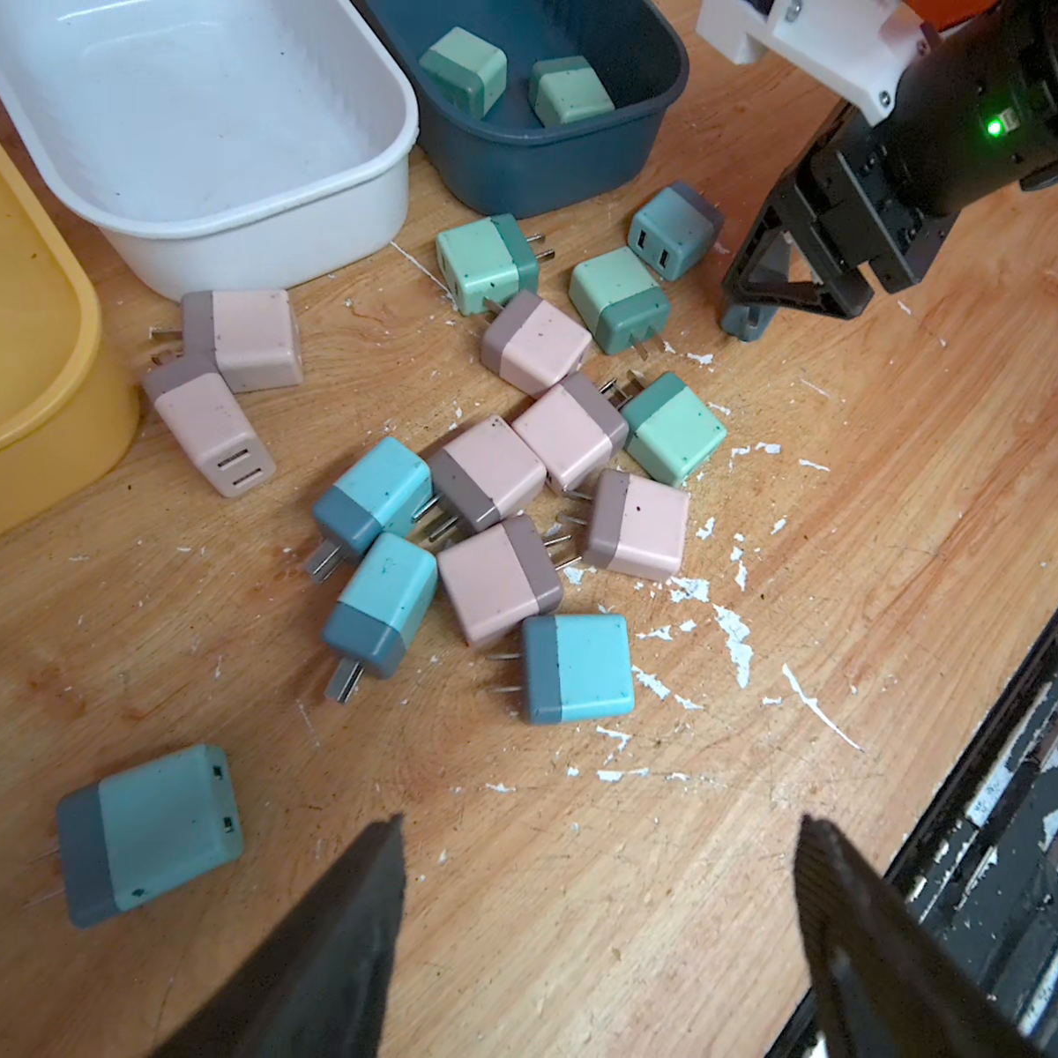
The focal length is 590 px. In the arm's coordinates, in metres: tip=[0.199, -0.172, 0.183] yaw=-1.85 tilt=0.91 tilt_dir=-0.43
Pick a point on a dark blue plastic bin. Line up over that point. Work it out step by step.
Dark blue plastic bin: pixel (516, 167)
Spot straight below the gripper: (515, 817)
Error right in the picture ≈ -0.018 m
Error up in the picture ≈ 0.299 m
Picture right, in the arm's axes = (cos(yaw), sin(yaw)) = (cos(-1.85), sin(-1.85)) = (-0.276, -0.961)
Picture up, in the arm's axes = (-sin(yaw), cos(yaw)) = (0.961, -0.276)
Move = error right · picture right + error up · picture up = -0.018 · (-0.276, -0.961) + 0.299 · (0.961, -0.276) = (0.292, -0.065) m
New position = tip + move = (0.199, -0.172) + (0.292, -0.065) = (0.491, -0.237) m
Length of the move = √(0.292² + (-0.065)²) = 0.299 m
Lined up to begin with (within 0.02 m)? 0.299 ≥ 0.02, so no
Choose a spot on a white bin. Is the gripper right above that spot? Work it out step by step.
White bin: pixel (216, 122)
Spot straight below the gripper: (515, 817)
Error right in the picture ≈ -0.192 m
Error up in the picture ≈ 0.341 m
Picture right, in the arm's axes = (cos(yaw), sin(yaw)) = (cos(-1.85), sin(-1.85)) = (-0.276, -0.961)
Picture up, in the arm's axes = (-sin(yaw), cos(yaw)) = (0.961, -0.276)
Move = error right · picture right + error up · picture up = -0.192 · (-0.276, -0.961) + 0.341 · (0.961, -0.276) = (0.381, 0.090) m
New position = tip + move = (0.199, -0.172) + (0.381, 0.090) = (0.580, -0.082) m
Length of the move = √(0.381² + 0.090²) = 0.391 m
Lined up (within 0.02 m)? 0.391 ≥ 0.02, so no
